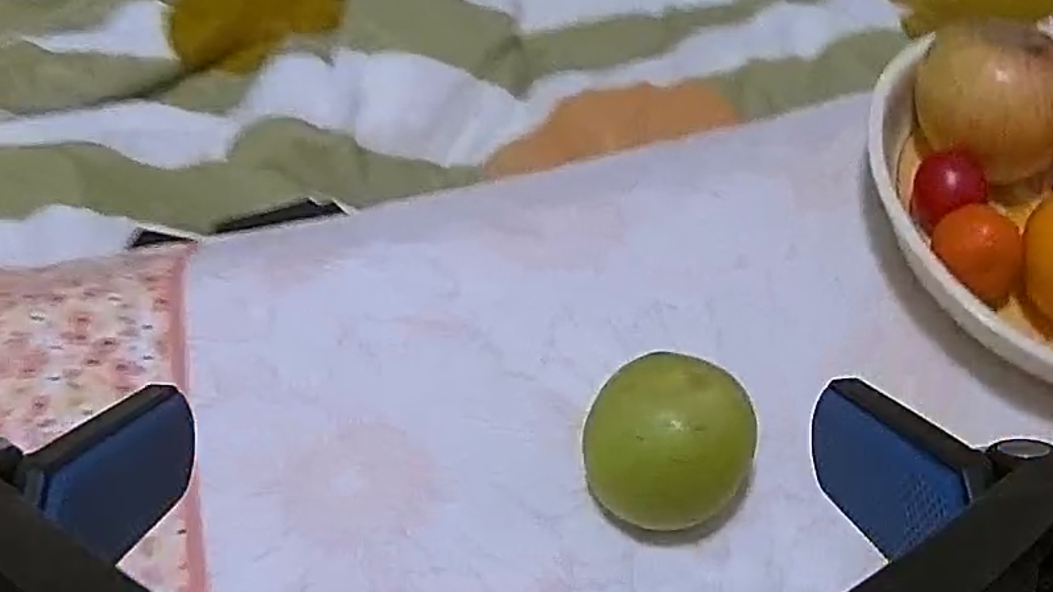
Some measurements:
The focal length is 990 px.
How wide is the green round fruit, so I know how far to open the claw, in centimetres?
5.1
Tell me the distance from the viewpoint to the green round fruit. Report lengths in centimetres.
27.0
